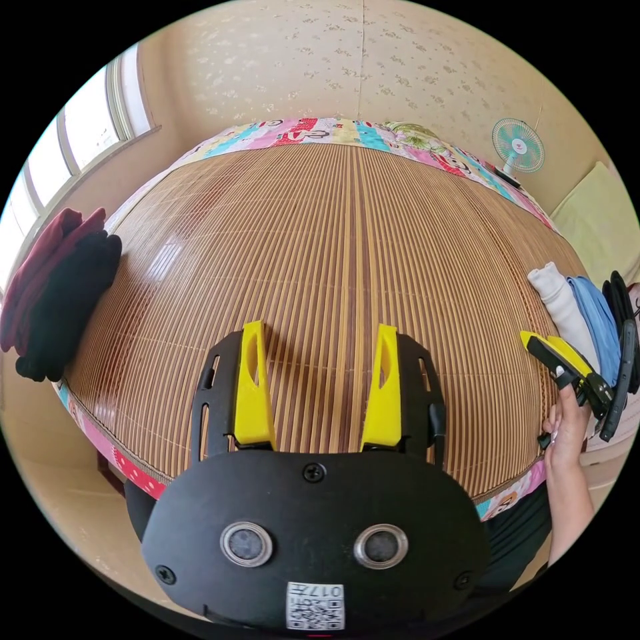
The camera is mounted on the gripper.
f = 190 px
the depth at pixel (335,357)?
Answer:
It's about 0.172 meters away.
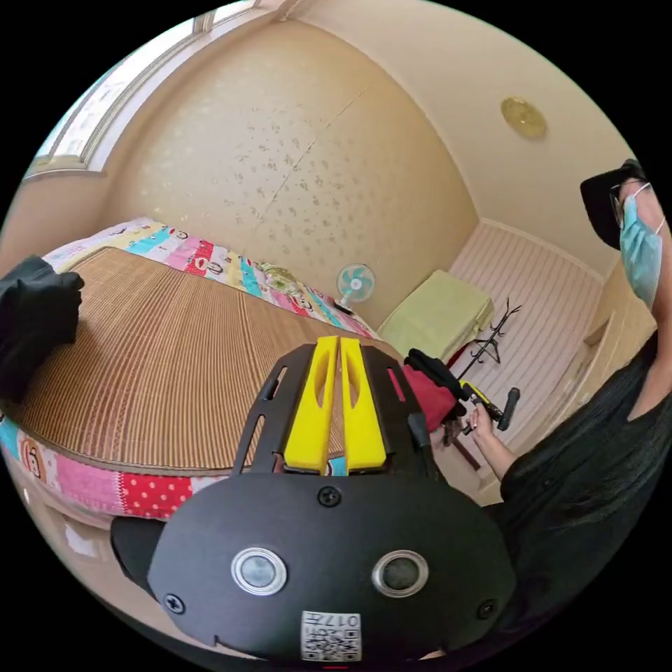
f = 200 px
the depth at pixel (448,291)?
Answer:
It's about 2.368 meters away.
